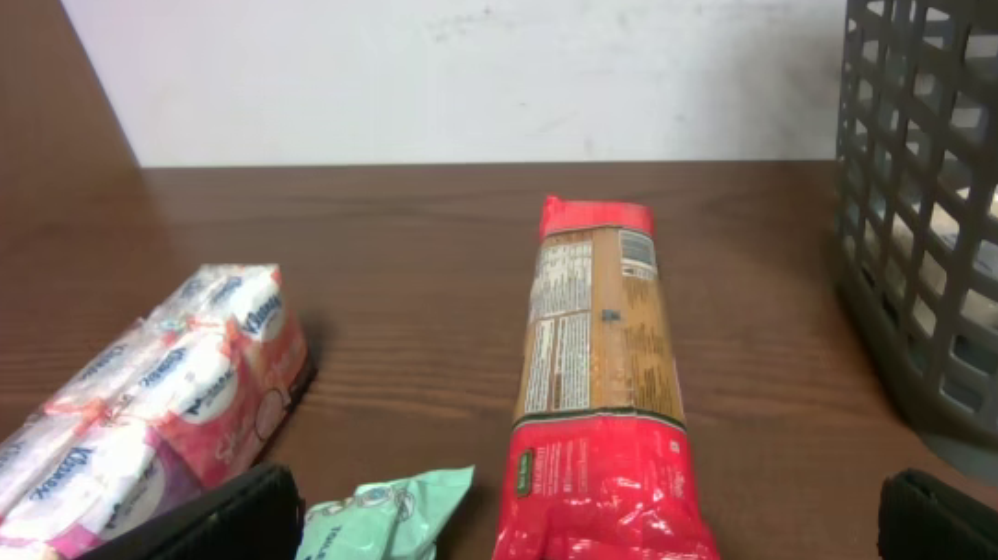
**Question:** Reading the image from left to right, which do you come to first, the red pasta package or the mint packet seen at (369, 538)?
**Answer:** the mint packet

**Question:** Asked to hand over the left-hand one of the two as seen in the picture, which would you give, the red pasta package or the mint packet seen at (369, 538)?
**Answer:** the mint packet

